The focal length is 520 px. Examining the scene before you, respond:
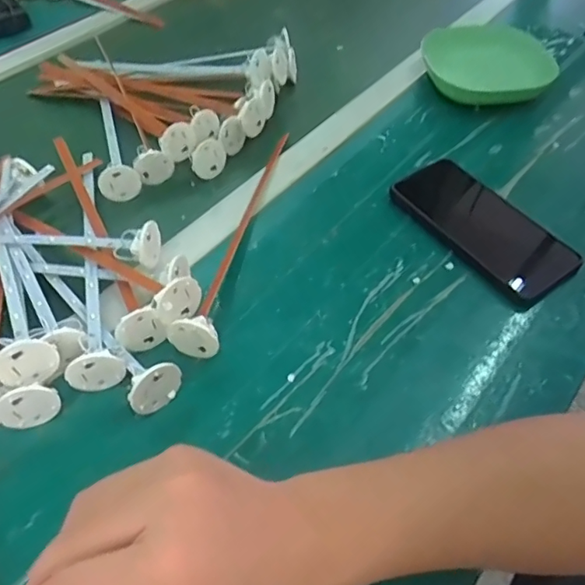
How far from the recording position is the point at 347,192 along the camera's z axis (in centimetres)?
49.9

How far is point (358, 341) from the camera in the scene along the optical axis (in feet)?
1.298

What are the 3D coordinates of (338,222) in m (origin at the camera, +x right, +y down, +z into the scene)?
(0.041, -0.063, 0.471)

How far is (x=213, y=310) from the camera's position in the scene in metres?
0.415

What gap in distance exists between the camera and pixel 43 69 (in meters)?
0.670

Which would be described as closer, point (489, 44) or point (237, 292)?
point (237, 292)

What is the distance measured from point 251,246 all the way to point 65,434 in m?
0.209

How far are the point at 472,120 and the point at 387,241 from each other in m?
0.218

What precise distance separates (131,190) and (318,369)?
0.272 meters

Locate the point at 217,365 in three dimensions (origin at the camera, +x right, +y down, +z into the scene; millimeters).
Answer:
(-56, 54, 386)

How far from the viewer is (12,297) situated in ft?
1.309

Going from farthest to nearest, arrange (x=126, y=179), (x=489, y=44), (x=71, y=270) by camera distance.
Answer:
(x=489, y=44), (x=126, y=179), (x=71, y=270)

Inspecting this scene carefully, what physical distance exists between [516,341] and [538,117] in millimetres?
340

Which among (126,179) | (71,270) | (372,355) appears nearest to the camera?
(372,355)

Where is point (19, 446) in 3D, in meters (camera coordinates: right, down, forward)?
(-0.184, 0.104, 0.351)

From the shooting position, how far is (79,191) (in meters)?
0.503

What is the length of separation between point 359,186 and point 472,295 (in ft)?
0.513

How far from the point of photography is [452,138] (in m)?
0.551

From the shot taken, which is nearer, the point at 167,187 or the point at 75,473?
the point at 75,473

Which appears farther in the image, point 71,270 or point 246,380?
point 71,270

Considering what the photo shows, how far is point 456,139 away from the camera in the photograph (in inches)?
21.59

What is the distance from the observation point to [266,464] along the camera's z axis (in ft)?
1.111

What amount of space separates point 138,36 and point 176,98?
0.275m
